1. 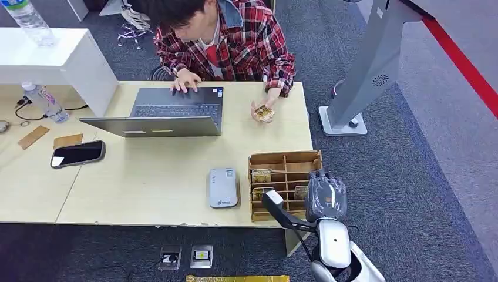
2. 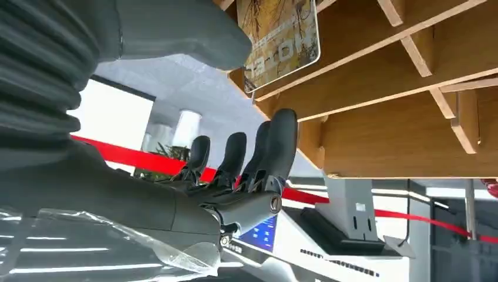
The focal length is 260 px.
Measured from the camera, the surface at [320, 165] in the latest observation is 0.210 m away.
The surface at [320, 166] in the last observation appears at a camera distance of 0.210 m.
